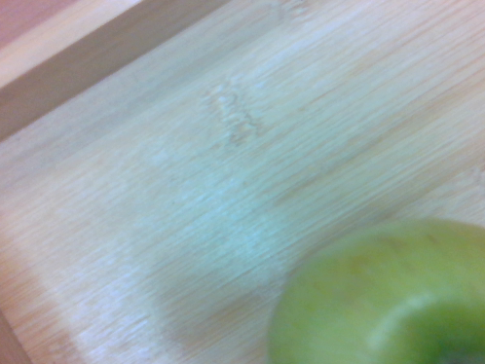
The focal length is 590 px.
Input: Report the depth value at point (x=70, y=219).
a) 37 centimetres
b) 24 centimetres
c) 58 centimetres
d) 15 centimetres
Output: d
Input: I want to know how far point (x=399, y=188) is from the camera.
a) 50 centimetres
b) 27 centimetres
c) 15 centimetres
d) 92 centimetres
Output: c
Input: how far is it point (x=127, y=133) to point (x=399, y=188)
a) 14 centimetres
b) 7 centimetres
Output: b
